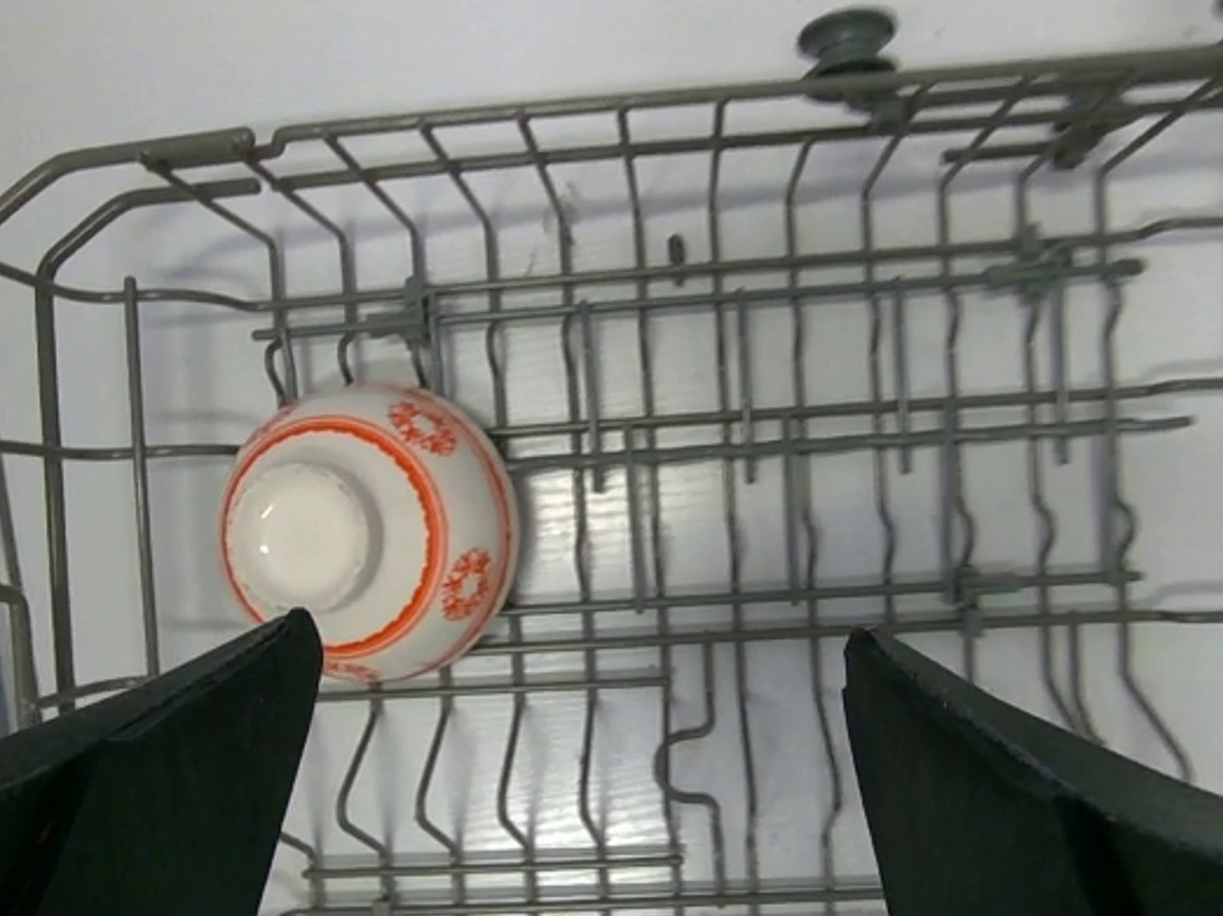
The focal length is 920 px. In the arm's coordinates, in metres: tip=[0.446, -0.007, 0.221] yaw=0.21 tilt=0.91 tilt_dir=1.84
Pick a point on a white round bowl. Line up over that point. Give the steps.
White round bowl: at (371, 516)
Going straight down, the gripper lands at: (643, 595)
Offset right in the image ≈ -0.084 m
Offset up in the image ≈ 0.027 m
Image right, in the arm's axes = (cos(yaw), sin(yaw)) = (cos(0.21), sin(0.21)) = (0.978, 0.208)
Image up, in the arm's axes = (-sin(yaw), cos(yaw)) = (-0.208, 0.978)
Move = offset right · image right + offset up · image up = -0.084 · (0.978, 0.208) + 0.027 · (-0.208, 0.978) = (-0.088, 0.009) m
Target = tip + move = (0.446, -0.007) + (-0.088, 0.009) = (0.358, 0.002) m
Length of the move = √((-0.088)² + 0.009²) = 0.088 m
Lined up before the move (within 0.02 m)? 0.088 ≥ 0.02, so no
